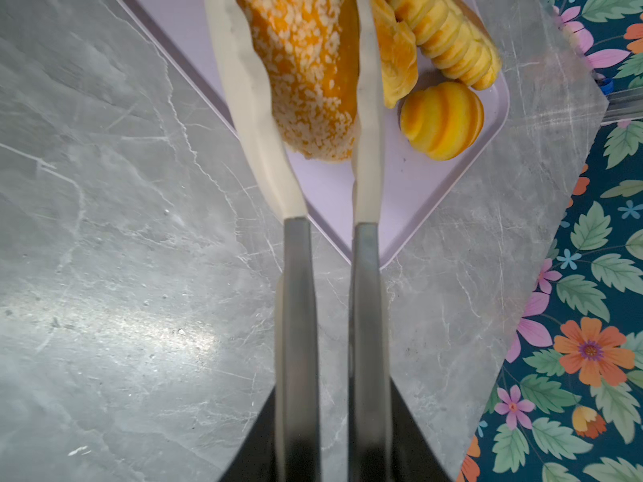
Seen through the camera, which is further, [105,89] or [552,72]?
[552,72]

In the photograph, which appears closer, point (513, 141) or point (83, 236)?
point (83, 236)

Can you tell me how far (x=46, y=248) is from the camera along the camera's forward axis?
0.655 feet

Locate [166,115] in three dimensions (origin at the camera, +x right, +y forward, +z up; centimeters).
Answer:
(-11.7, 20.7, 9.0)

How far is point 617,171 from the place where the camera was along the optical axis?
0.413 m

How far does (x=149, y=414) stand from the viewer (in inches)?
9.65

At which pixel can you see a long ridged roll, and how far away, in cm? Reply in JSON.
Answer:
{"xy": [454, 41], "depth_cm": 21.9}

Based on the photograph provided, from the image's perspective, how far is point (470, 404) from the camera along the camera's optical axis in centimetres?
40.6

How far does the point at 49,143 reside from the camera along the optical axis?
0.189 metres

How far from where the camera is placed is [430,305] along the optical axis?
33.9 centimetres

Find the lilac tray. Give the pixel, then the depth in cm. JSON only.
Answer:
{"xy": [409, 188], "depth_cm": 29.5}

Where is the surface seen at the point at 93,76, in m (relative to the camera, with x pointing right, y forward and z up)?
(-0.156, 0.189, 0.106)

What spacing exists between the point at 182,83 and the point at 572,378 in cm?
59.9

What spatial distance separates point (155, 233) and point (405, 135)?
0.801 ft

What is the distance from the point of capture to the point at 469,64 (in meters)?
0.235

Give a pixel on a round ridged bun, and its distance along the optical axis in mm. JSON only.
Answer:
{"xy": [442, 121], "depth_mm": 246}

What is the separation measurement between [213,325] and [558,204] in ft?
1.626

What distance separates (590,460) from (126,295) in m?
0.584

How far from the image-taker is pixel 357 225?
0.083 meters

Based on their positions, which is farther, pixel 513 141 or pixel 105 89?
pixel 513 141

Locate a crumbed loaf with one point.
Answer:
(313, 75)
